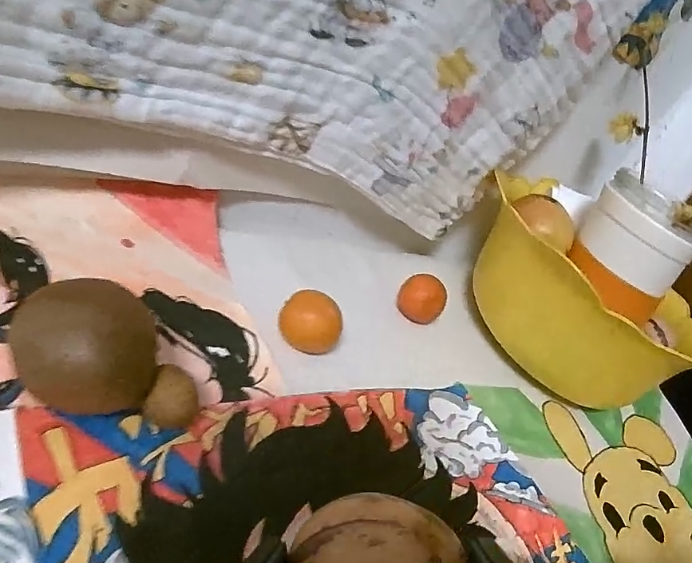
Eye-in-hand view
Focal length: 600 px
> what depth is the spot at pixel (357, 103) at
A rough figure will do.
35 cm.
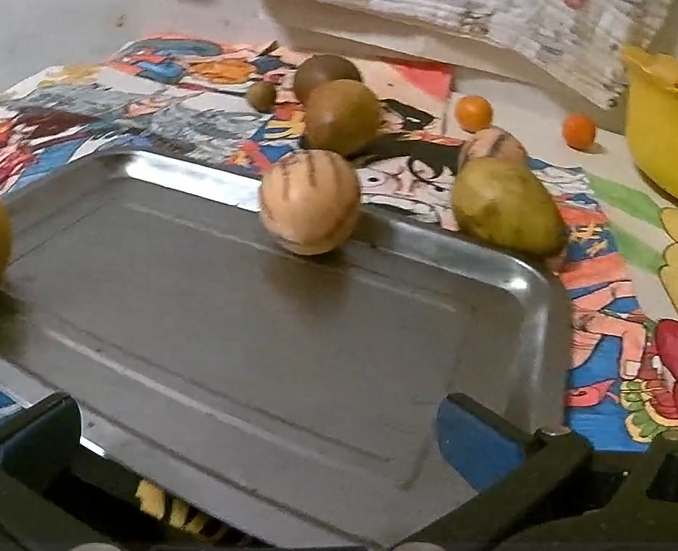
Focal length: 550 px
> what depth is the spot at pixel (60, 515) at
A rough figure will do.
6 cm.
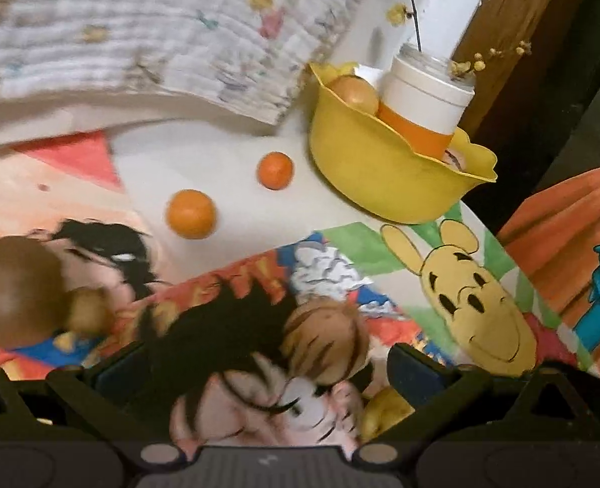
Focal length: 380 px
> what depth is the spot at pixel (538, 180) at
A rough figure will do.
57 cm.
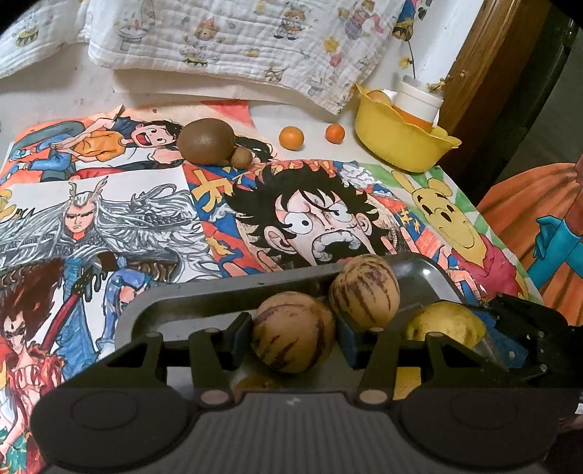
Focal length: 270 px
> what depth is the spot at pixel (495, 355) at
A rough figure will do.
20 cm.
